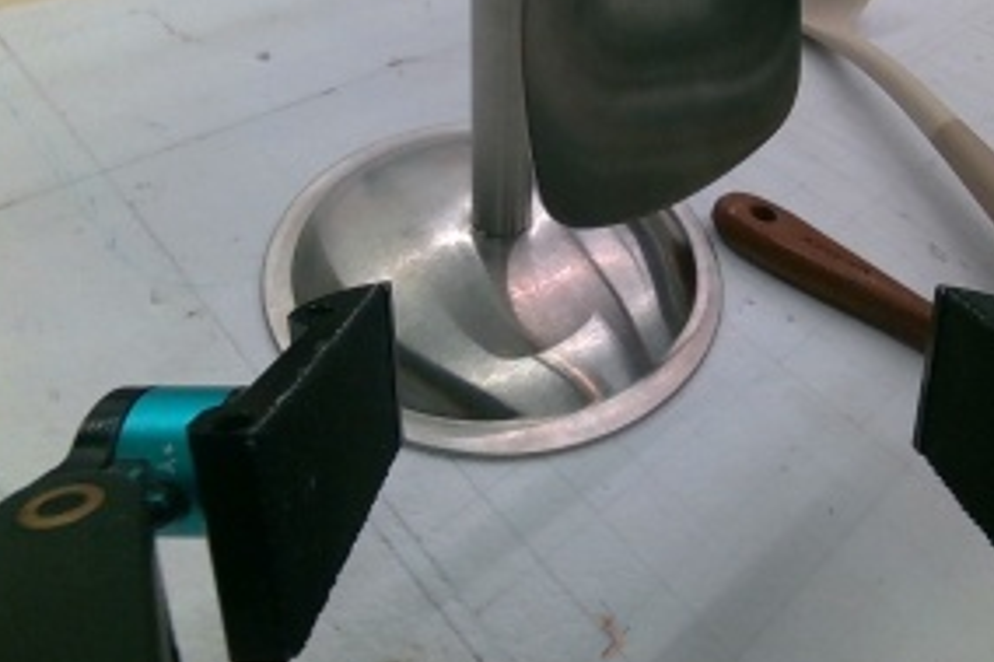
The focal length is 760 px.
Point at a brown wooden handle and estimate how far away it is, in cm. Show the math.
Position in the image: (761, 232)
Endpoints: (809, 292), (838, 244)
Apparent size = sqrt((838 - 809)^2 + (292 - 244)^2) = 56 px
Physical size ≈ 1.9 cm
Distance = focal length * physical size / apparent size = 760 * 1.9 / 56 = 25.8 cm
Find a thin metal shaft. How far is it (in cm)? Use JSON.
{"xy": [505, 152], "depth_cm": 21.4}
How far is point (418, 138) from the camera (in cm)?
29.1
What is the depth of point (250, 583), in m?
0.07
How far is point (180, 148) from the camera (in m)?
0.28
